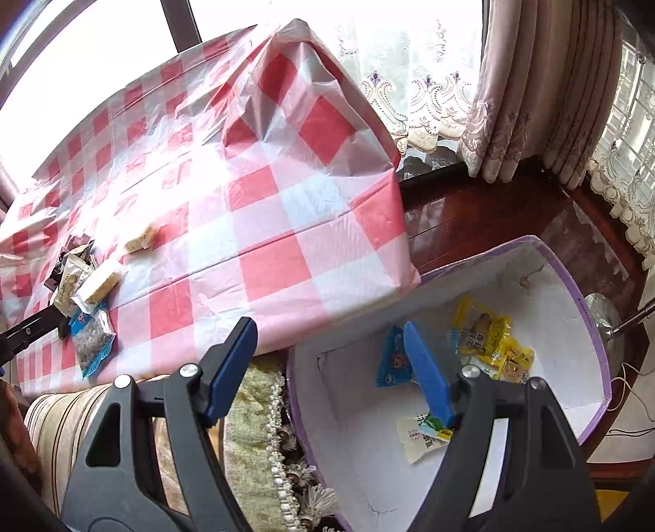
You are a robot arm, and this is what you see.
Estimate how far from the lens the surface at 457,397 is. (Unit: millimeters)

61 millimeters.

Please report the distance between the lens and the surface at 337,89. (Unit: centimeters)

22.1 centimeters.

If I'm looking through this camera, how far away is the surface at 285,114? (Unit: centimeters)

26.0 centimeters.

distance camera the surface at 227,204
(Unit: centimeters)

26.0 centimeters.

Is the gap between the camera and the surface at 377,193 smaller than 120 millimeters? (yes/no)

No.

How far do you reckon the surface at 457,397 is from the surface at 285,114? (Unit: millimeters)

302 millimeters.

